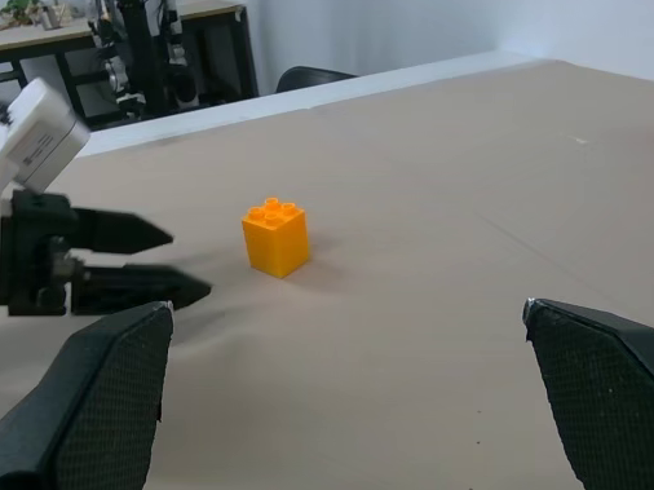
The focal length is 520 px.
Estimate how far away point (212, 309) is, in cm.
31.2
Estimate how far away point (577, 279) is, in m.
0.295
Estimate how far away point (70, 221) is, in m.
0.254
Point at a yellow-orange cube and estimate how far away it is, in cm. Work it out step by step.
Pixel: (277, 242)
Edge pixels: (270, 198), (282, 277)
Size in pixels = sqrt((282 - 270)**2 + (277 - 198)**2) = 80 px
True size ~ 5.2 cm
Distance from the camera = focal length * true size / size in pixels = 520 * 5.2 / 80 = 33.8 cm
